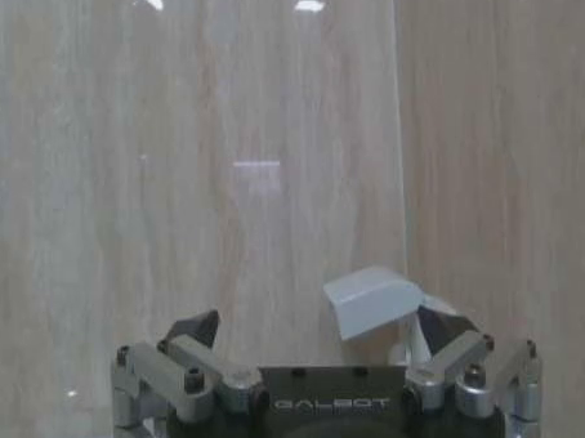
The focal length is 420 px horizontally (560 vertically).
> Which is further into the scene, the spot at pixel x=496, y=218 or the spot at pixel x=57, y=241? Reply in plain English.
The more distant is the spot at pixel x=57, y=241.
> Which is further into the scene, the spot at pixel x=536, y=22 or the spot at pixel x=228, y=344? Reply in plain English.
The more distant is the spot at pixel x=228, y=344.
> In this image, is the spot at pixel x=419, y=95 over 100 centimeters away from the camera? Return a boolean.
False
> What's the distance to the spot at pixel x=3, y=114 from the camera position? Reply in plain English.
It's about 54.9 centimeters away.
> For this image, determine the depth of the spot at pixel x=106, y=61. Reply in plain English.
Looks like 56.5 centimeters.
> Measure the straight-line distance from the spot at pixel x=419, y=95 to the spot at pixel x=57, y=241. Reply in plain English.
About 51.8 centimeters apart.
